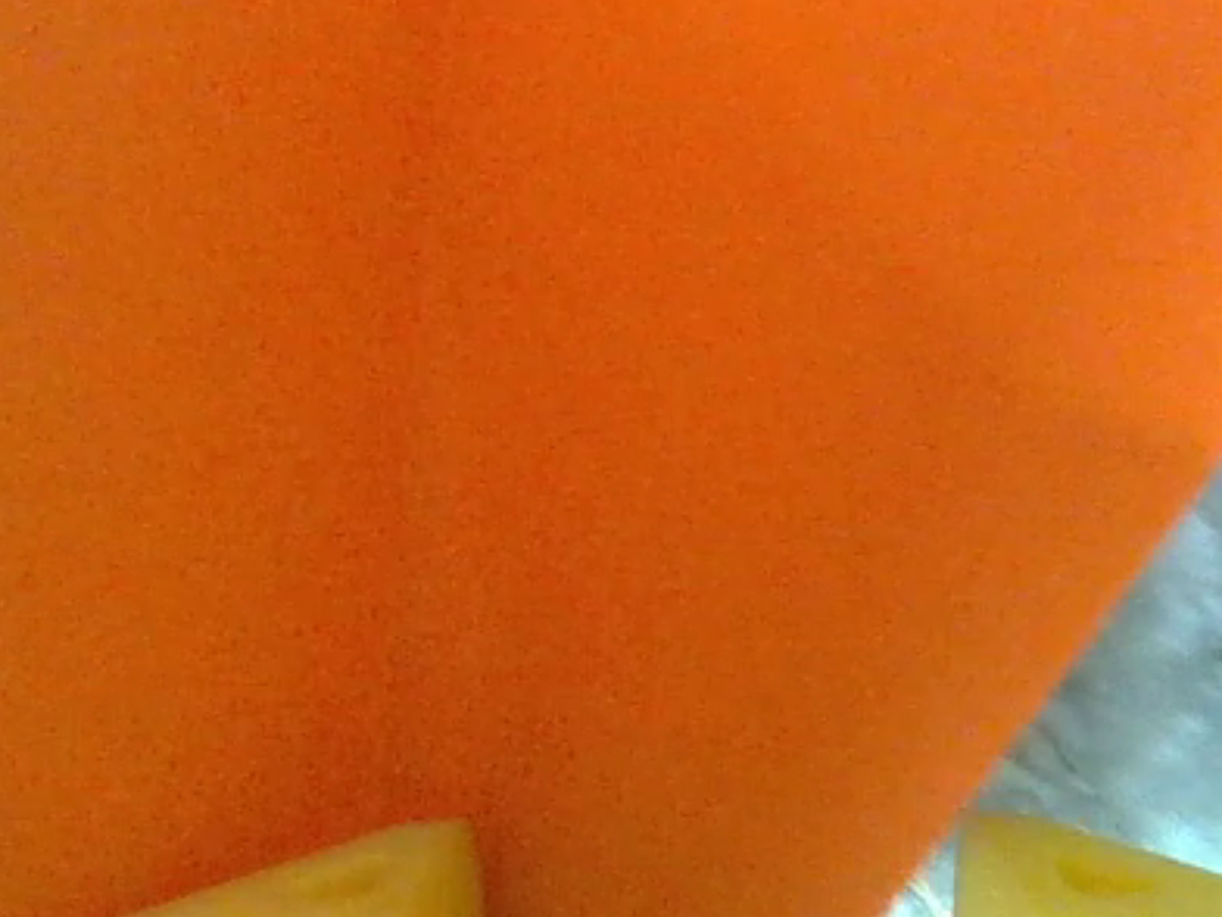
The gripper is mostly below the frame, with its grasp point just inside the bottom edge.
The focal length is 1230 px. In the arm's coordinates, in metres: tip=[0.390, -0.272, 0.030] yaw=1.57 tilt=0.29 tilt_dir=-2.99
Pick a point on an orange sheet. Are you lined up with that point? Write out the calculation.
Orange sheet: at (565, 322)
Where the gripper would land: (712, 886)
Error right in the image ≈ -0.011 m
Error up in the image ≈ 0.043 m
Image right, in the arm's axes = (cos(yaw), sin(yaw)) = (cos(1.57), sin(1.57)) = (0.001, 1.000)
Image up, in the arm's axes = (-sin(yaw), cos(yaw)) = (-1.000, 0.001)
Move = error right × image right + error up × image up = -0.011 × (0.001, 1.000) + 0.043 × (-1.000, 0.001) = (-0.043, -0.011) m
Target = tip + move = (0.390, -0.272) + (-0.043, -0.011) = (0.347, -0.283) m
Distance to move = √((-0.043)² + (-0.011)²) = 0.044 m
Lined up (within 0.02 m)? 0.044 ≥ 0.02, so no
